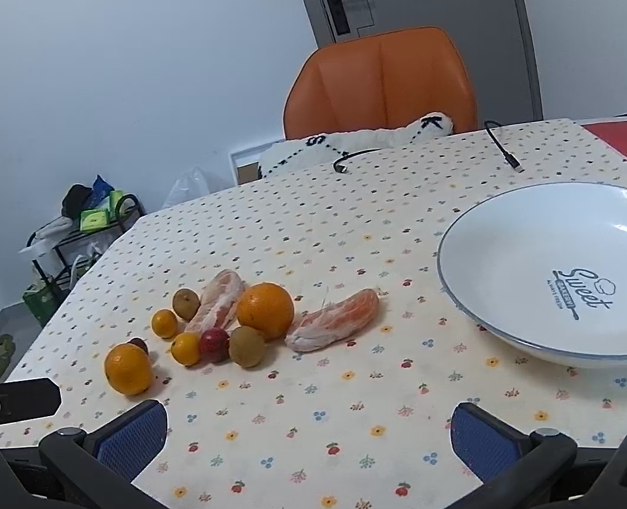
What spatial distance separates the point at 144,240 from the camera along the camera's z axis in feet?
2.020

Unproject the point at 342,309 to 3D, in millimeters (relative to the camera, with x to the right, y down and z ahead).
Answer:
(19, 37, 298)

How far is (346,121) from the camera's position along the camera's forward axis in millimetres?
1075

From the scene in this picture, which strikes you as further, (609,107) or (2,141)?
(2,141)

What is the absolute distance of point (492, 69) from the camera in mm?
1663

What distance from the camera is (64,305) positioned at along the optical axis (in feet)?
1.642

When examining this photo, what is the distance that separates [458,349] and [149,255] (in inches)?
16.76

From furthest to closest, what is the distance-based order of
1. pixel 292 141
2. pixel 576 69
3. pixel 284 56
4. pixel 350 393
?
pixel 284 56 → pixel 576 69 → pixel 292 141 → pixel 350 393

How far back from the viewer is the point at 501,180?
1.501 ft

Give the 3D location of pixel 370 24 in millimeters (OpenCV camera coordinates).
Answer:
(229, -933, 1616)

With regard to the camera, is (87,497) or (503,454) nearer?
(87,497)

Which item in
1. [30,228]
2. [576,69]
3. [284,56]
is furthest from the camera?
[30,228]

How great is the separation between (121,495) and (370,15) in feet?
6.083

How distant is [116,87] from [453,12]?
4.832 feet

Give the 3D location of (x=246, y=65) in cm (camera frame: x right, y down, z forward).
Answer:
(-27.3, -79.3, 173.3)

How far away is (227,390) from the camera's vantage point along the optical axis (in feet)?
0.953

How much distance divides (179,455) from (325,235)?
0.883ft

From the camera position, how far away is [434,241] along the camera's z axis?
38.3cm

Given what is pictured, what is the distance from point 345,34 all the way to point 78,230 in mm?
1473

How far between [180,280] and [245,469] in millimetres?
271

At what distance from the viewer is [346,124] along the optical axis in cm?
107.8

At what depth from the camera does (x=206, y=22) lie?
1.644m

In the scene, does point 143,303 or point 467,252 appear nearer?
point 467,252
